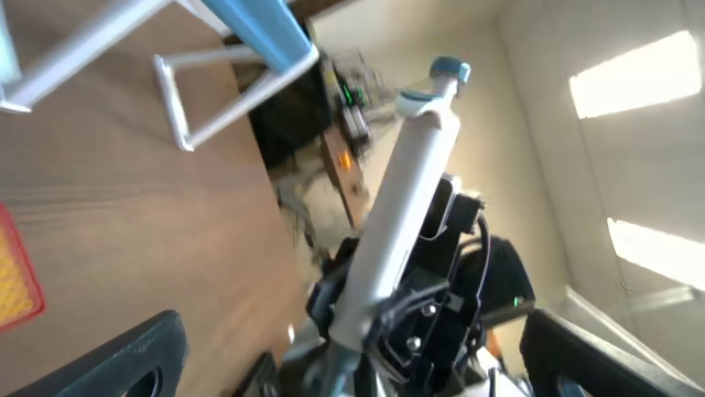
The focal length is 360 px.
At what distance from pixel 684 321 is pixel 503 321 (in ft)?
12.42

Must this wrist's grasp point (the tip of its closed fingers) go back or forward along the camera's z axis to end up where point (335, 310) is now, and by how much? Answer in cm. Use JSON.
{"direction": "forward", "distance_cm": 10.1}

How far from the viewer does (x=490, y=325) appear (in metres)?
0.27

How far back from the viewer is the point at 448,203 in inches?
8.85

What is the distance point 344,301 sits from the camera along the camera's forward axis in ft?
0.64

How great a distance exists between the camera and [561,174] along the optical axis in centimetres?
365.6

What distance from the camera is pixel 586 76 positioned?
2.82 meters

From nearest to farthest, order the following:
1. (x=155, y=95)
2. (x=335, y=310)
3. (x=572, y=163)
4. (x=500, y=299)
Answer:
1. (x=335, y=310)
2. (x=500, y=299)
3. (x=155, y=95)
4. (x=572, y=163)

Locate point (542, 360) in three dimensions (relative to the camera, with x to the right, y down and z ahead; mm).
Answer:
(45, 37, 82)

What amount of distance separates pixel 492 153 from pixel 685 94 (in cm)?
173.9

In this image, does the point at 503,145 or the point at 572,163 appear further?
the point at 503,145

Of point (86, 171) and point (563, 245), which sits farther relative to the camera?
point (563, 245)

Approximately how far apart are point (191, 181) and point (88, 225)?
237 millimetres

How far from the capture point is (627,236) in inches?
125.50

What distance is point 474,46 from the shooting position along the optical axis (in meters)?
3.63

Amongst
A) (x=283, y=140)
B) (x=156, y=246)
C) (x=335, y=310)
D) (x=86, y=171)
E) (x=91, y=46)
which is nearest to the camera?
(x=335, y=310)

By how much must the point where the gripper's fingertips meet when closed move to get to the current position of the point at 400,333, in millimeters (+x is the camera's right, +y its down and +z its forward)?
(30, 37, 99)

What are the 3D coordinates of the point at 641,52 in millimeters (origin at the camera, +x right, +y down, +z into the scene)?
(1955, -974, 2338)

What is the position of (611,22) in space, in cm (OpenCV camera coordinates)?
(188.4, -125.4, 250.3)

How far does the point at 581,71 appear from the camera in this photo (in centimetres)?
290.2

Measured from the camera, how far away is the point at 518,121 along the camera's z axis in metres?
3.77

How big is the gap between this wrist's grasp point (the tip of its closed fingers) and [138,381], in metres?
0.05

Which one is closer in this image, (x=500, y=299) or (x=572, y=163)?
(x=500, y=299)

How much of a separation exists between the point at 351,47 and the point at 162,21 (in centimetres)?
277.7

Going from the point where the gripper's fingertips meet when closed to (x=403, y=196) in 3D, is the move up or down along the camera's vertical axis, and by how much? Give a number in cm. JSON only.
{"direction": "up", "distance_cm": 3.7}

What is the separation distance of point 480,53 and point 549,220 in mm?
1957

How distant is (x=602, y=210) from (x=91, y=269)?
3895 mm
